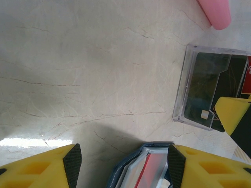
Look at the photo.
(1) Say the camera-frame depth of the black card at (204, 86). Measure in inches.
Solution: 7.8 in
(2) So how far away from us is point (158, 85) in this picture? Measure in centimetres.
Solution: 18.1 cm
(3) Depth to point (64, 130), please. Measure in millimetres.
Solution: 125 mm
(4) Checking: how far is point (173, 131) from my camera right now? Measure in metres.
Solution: 0.234 m
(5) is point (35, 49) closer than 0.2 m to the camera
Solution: yes
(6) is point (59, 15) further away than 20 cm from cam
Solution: no
